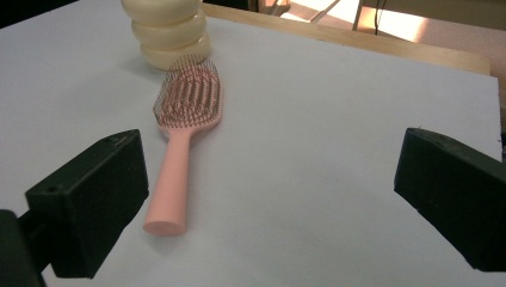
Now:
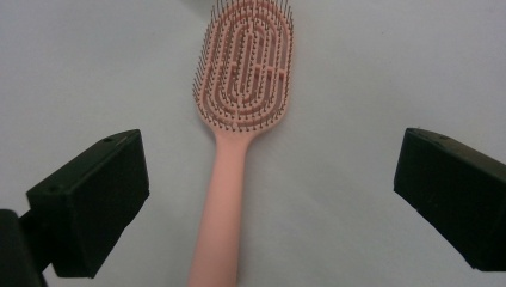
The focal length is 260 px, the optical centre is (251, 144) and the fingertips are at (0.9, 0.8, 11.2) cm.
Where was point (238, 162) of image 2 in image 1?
[184, 142]
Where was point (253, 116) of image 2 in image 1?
[195, 120]
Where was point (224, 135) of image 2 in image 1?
[175, 130]
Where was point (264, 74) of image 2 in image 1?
[202, 101]
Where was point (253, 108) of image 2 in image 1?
[195, 117]
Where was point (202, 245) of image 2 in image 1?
[158, 194]
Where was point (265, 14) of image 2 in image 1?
[200, 74]
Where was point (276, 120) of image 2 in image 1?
[211, 121]
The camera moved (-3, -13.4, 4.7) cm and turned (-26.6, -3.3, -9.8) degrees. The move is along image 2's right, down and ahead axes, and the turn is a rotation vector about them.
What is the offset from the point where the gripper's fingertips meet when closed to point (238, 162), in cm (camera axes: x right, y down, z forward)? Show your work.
In image 1: (184, 142)
Lens distortion: small
With the camera's turn undone = (184, 142) rotated by (26.6, 3.3, 9.8) degrees = (205, 1)
Disparity in y = 1 - 162 = -161 px
Pixels from centre = 1 - 144 = -143 px
Depth = (focal length * move down - pixels from centre * move ahead) / disparity = (260 * (-13.4) - (-143) * 4.7) / (-161) = (-3484 - (-672.1)) / (-161) = -2811.9 / (-161) = 17.5 cm
Right of the camera = (x - centre x) * depth / focal length = (238 - 251) * 17.5 / 260 = -0.9 cm
Down from the camera = (y - centre y) * depth / focal length = (162 - 144) * 17.5 / 260 = 1.2 cm
From the fingertips = (right, down, depth) - fingertips = (-0.9, 1.2, 17.5) - (0.9, 0.8, 11.2) = (-1.8, 0.4, 6.3) cm
Between the fingers? no
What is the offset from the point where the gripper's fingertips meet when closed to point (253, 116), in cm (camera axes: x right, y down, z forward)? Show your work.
In image 1: (195, 120)
Lens distortion: small
With the camera's turn undone = (195, 120) rotated by (26.6, 3.3, 9.8) degrees = (219, -26)
Disparity in y = -26 - 116 = -142 px
Pixels from centre = -26 - 144 = -170 px
Depth = (focal length * move down - pixels from centre * move ahead) / disparity = (260 * (-13.4) - (-170) * 4.7) / (-142) = (-3484 - (-799)) / (-142) = -2685 / (-142) = 18.9 cm
Right of the camera = (x - centre x) * depth / focal length = (253 - 251) * 18.9 / 260 = 0.1 cm
Down from the camera = (y - centre y) * depth / focal length = (116 - 144) * 18.9 / 260 = -2.0 cm
From the fingertips = (right, down, depth) - fingertips = (0.1, -2.0, 18.9) - (0.9, 0.8, 11.2) = (-0.8, -2.8, 7.7) cm
Between the fingers? no
